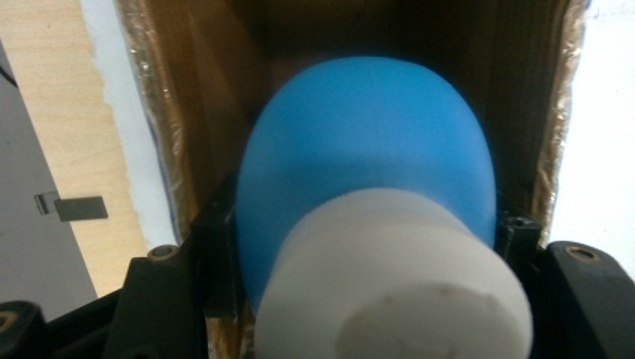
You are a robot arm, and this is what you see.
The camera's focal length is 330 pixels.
Pick the farther one: pixel (14,162) or pixel (219,45). pixel (14,162)
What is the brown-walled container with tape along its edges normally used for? Storing or shipping things
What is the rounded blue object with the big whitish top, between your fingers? A bottle with a cap
Which one is less deep in the scene, pixel (583,278) or pixel (119,238)? pixel (583,278)
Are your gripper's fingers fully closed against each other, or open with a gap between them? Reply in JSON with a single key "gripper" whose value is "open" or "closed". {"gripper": "open"}
Where along the depth axis is the blue bottle at (366,172), counting from the camera? No need to be exact. 0.07 m
